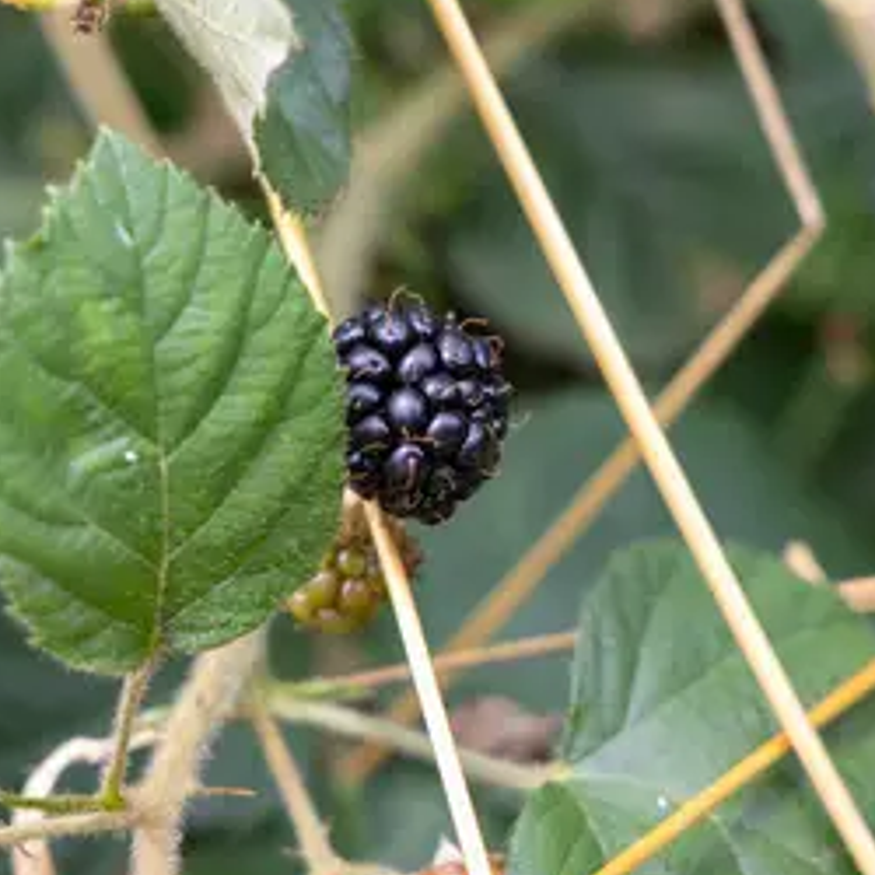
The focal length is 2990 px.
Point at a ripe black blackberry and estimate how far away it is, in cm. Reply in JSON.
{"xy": [421, 407], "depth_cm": 25.5}
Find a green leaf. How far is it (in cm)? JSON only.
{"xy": [152, 421], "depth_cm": 25.1}
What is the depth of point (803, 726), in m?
0.270
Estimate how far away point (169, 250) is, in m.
0.249
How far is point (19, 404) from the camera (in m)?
0.244
